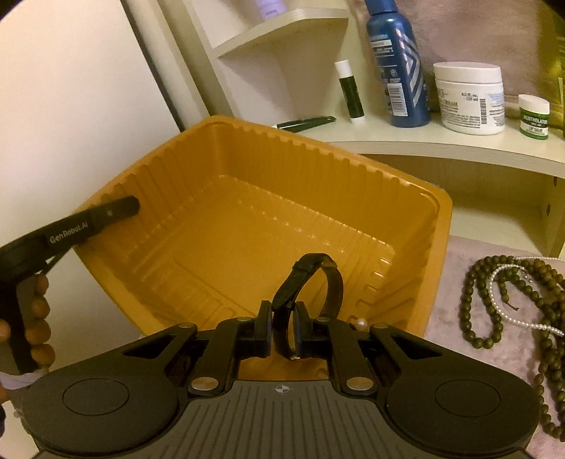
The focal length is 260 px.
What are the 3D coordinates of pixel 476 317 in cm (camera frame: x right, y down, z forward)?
(13.9, 5.3, 14.8)

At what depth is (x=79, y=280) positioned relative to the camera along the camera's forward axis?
33.1cm

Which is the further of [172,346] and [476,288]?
[476,288]

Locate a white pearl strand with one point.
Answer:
(491,294)

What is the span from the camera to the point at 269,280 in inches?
8.44

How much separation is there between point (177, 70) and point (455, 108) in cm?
39.8

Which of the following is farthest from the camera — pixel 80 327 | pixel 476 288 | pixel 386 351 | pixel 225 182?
pixel 80 327

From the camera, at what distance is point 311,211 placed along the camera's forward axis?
0.850 feet

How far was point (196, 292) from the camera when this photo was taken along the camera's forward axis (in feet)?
0.680

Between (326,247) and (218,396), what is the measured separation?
192 millimetres

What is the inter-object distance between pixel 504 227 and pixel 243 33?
1.044 ft

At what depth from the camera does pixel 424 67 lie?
0.578 ft

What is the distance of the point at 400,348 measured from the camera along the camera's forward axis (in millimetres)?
68

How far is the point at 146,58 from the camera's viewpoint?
325 mm

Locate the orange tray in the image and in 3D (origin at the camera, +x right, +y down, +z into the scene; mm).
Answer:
(247,226), at (-36, -17, 250)

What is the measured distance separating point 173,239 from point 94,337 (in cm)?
31.8

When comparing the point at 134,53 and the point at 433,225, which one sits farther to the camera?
the point at 134,53

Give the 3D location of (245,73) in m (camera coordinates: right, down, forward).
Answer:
(-0.045, -0.198, 0.255)

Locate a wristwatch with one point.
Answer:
(311, 282)

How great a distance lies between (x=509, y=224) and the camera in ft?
0.644
